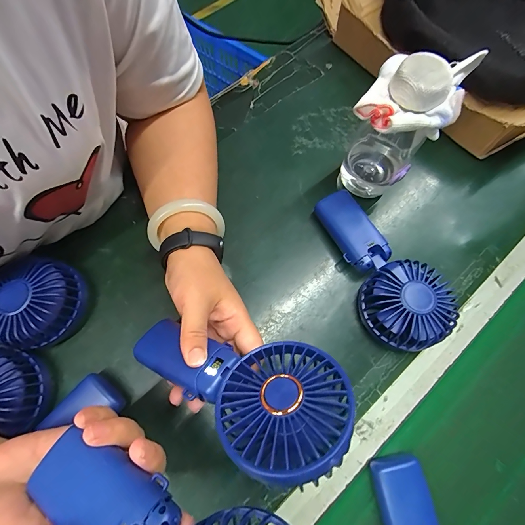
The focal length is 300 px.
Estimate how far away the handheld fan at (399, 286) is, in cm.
31.5
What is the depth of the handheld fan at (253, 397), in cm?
22.6
